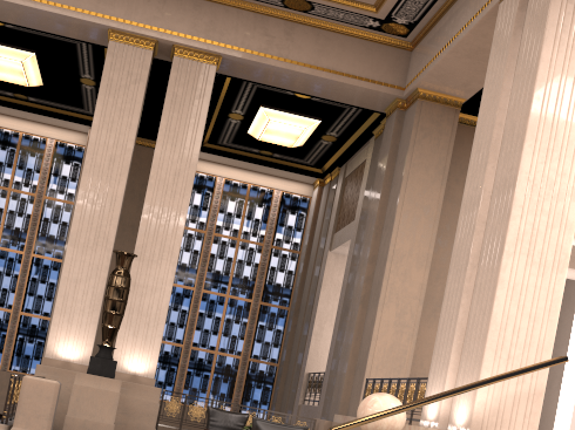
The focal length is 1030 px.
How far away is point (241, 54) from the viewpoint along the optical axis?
666 inches

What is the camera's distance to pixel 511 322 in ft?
34.1

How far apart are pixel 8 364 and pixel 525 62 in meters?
15.2

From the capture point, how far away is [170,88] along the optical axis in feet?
55.2

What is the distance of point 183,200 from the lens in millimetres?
16573

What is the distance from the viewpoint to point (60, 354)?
15875 mm

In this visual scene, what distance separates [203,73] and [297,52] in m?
1.54

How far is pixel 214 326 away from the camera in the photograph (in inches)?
932

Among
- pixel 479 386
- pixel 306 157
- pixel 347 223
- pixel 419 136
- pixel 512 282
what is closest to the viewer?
pixel 479 386

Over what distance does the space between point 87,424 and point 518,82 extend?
290 inches

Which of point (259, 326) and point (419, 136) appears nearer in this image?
point (419, 136)

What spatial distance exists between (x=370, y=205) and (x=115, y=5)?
5.21m

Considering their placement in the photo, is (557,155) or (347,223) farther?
(347,223)

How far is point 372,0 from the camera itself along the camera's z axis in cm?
1628

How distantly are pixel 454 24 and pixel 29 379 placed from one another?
7.94 metres

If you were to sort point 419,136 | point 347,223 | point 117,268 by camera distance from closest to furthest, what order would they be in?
point 117,268
point 419,136
point 347,223

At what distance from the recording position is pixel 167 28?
55.1ft

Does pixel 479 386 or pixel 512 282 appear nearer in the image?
pixel 479 386

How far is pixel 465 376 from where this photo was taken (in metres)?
10.7

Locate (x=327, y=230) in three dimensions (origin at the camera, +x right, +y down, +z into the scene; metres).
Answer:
(0.86, 0.34, 22.34)

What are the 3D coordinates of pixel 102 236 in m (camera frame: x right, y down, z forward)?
(-2.90, 0.34, 16.29)

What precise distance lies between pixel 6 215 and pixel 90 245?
7.81 meters

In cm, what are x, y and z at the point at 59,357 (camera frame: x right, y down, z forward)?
(-355, 221, 1586)
